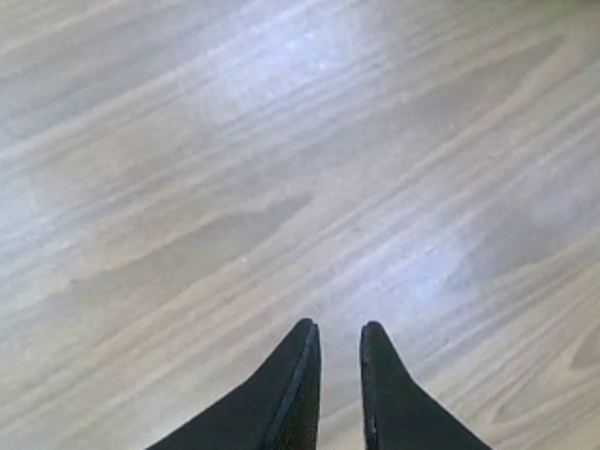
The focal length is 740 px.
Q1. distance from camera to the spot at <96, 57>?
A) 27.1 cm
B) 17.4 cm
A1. A) 27.1 cm

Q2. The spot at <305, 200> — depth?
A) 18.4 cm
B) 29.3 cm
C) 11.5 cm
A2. B) 29.3 cm

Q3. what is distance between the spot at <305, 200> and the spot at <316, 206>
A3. 0.5 cm

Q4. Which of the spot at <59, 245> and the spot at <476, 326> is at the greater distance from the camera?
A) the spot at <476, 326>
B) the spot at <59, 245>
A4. A) the spot at <476, 326>

